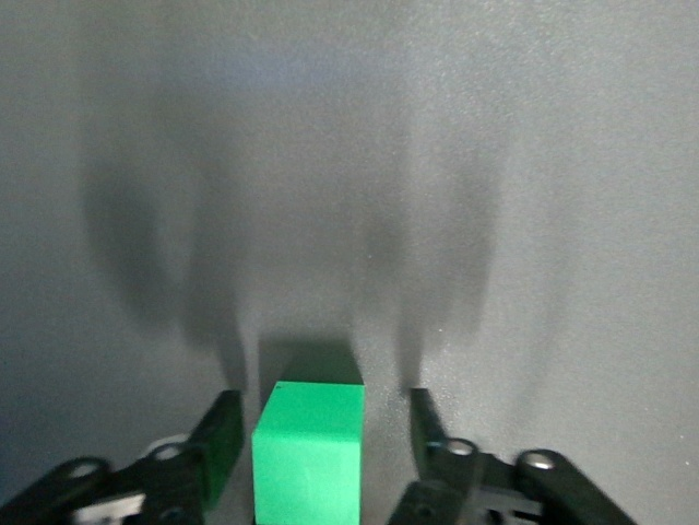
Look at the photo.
distance, fingertips to the green cube at (309, 451)	0.042m
